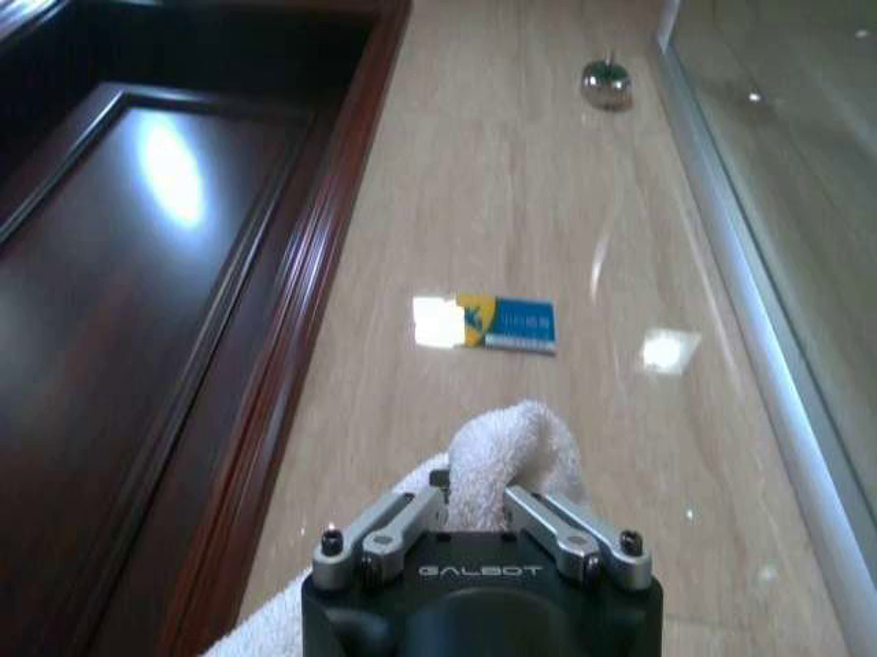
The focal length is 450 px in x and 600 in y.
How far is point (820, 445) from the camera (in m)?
0.376
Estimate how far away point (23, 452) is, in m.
0.514
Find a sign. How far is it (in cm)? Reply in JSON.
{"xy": [488, 323], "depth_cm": 49.0}
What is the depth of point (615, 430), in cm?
41.3
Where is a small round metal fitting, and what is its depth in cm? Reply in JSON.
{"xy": [607, 82], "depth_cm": 77.9}
